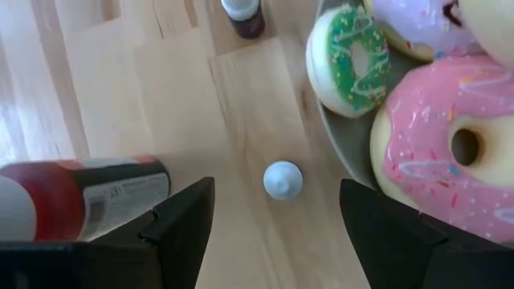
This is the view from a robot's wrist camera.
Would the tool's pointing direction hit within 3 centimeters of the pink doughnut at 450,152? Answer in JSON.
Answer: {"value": false}
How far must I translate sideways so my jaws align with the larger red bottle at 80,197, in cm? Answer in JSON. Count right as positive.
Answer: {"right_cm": -7.4}
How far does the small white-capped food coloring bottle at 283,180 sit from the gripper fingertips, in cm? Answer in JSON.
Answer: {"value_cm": 0.6}
